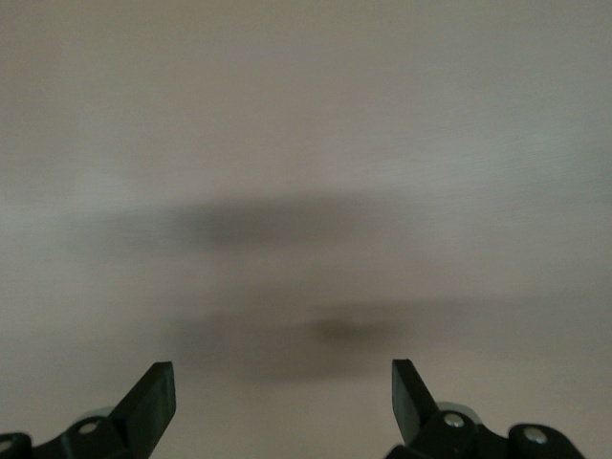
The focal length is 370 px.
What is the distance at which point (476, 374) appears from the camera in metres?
0.21

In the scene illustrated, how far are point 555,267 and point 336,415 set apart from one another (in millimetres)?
150

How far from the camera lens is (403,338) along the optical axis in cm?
21.2

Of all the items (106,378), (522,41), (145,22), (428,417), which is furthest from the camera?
(106,378)

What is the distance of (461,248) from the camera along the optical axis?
203mm

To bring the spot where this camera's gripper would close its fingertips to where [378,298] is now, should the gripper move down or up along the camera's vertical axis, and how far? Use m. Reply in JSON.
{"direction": "up", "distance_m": 0.021}

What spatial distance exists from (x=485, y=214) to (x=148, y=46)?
0.22m

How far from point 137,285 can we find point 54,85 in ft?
0.44

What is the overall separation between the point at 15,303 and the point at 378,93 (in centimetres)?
27.0

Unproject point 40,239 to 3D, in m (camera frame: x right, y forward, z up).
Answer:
(-0.175, 0.240, -0.006)

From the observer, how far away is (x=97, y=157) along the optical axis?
0.23 metres

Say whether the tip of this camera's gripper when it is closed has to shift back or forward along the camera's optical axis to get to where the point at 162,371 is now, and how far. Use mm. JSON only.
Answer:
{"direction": "back", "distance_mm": 27}

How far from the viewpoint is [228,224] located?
0.22 metres

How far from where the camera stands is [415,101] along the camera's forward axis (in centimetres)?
20.0

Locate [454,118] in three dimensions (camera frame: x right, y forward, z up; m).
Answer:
(0.079, 0.198, 0.061)

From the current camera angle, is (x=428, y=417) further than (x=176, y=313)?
No

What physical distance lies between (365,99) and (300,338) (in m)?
0.14

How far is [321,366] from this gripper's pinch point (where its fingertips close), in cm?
6.3

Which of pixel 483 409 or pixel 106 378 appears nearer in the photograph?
pixel 483 409

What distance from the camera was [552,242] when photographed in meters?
0.20

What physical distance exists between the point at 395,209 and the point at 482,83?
0.08 m

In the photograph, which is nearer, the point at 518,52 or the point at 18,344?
the point at 518,52

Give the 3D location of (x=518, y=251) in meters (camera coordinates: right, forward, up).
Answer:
(0.114, 0.199, -0.011)

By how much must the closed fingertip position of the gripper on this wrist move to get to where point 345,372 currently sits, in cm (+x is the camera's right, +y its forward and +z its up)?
(3.3, 5.5, -2.4)

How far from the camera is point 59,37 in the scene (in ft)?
0.74

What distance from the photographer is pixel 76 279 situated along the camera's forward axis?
0.24 metres

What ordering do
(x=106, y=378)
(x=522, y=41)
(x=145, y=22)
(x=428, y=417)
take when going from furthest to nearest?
(x=106, y=378) > (x=145, y=22) > (x=522, y=41) > (x=428, y=417)
